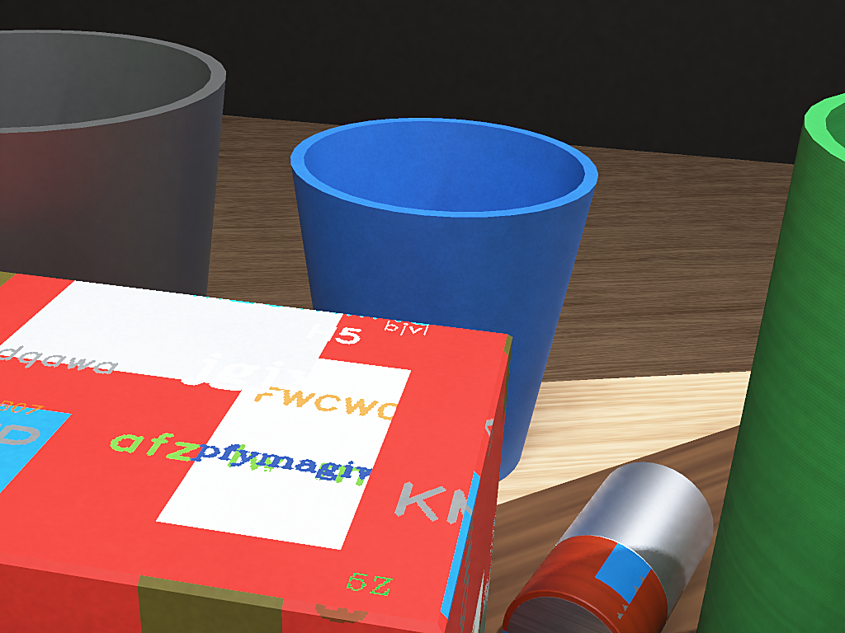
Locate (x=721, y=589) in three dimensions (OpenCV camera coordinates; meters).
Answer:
(0.051, 0.046, 0.183)

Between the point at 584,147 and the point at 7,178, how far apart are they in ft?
9.844

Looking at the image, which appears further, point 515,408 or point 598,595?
point 515,408

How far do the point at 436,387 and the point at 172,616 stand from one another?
0.168ft

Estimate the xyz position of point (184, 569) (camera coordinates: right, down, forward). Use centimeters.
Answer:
(-2.5, 2.7, 11.4)

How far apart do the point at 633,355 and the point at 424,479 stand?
74.09 inches

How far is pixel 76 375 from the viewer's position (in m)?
0.149

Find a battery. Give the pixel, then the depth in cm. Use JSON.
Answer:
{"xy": [619, 558], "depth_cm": 20.4}

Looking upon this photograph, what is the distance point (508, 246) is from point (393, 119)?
69mm

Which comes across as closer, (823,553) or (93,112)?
(823,553)

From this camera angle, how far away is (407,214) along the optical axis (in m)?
0.219

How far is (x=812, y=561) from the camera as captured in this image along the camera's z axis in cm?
15.8

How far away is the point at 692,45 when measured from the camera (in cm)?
294.3

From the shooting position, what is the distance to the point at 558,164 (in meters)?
0.265

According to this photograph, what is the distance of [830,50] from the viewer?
114.17 inches

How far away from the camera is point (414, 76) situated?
308.4 cm

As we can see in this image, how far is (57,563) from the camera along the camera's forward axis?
114 mm

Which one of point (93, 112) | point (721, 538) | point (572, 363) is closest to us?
point (721, 538)
